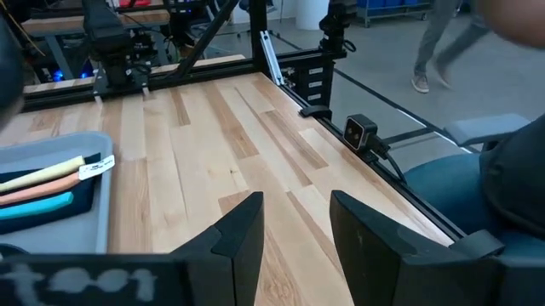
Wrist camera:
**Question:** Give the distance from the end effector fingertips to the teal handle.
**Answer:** 38.0 centimetres

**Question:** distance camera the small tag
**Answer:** 39.6 centimetres

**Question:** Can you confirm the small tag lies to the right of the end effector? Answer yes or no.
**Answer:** no

